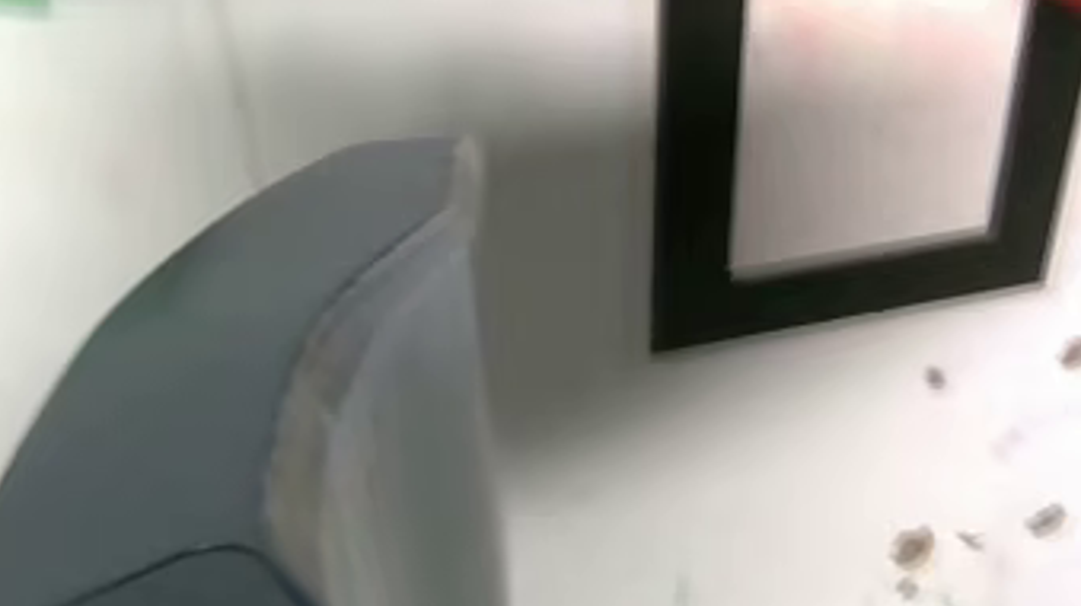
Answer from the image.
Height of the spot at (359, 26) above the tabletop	0.0 inches
